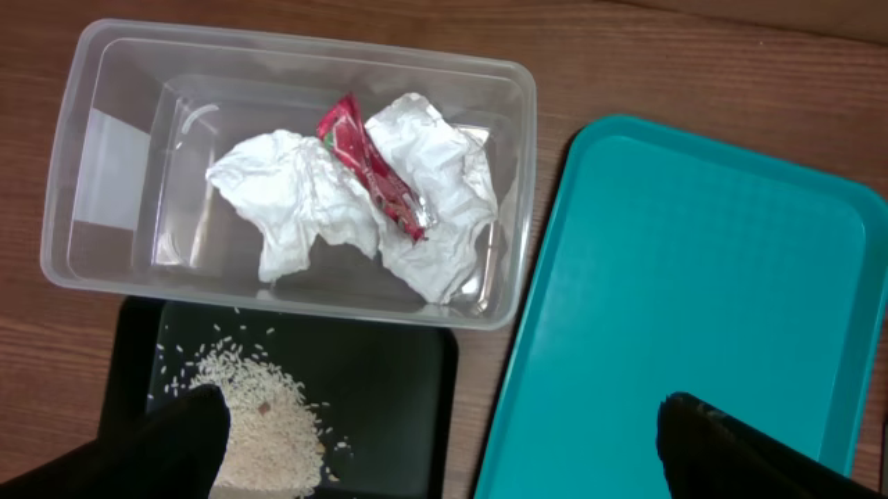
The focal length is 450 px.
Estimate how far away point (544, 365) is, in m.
0.397
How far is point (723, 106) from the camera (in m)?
0.422
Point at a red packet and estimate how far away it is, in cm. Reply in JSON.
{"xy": [343, 136], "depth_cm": 36.7}
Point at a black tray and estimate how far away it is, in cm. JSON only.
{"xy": [375, 368], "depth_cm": 39.3}
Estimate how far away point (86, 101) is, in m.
0.313
